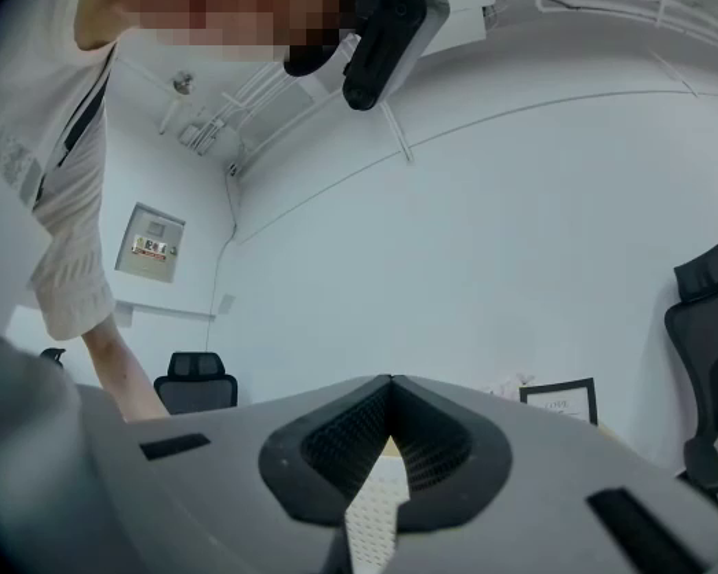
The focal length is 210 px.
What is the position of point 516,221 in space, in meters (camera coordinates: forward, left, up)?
(0.649, -0.613, 0.255)

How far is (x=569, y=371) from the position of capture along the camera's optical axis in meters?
0.470

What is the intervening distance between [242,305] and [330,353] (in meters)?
0.868

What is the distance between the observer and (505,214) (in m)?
0.675

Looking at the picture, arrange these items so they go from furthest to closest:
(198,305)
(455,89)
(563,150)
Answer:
(198,305) > (455,89) > (563,150)

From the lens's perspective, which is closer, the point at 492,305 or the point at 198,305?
the point at 492,305

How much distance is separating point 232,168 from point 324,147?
110.3cm

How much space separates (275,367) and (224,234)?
1.261m

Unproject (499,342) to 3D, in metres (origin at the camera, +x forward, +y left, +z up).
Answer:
(0.629, -0.494, -0.206)

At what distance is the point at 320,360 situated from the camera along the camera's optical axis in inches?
40.18

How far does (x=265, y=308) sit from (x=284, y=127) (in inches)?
59.31

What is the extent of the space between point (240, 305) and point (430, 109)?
1.820 m

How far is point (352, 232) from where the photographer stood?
105.2 cm

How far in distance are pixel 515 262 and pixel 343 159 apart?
1.137 m

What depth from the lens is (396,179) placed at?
97.3cm

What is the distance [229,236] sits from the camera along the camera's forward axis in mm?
1716

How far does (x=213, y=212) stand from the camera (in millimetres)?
1608

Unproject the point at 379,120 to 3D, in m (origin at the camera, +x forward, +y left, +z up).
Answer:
(1.112, -0.105, 1.080)

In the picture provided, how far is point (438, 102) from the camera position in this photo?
916 mm

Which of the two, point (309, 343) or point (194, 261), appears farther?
point (194, 261)

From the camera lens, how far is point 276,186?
152.6cm

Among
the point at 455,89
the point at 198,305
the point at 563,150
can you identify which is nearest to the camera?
the point at 563,150

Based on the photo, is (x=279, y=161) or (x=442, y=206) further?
(x=279, y=161)
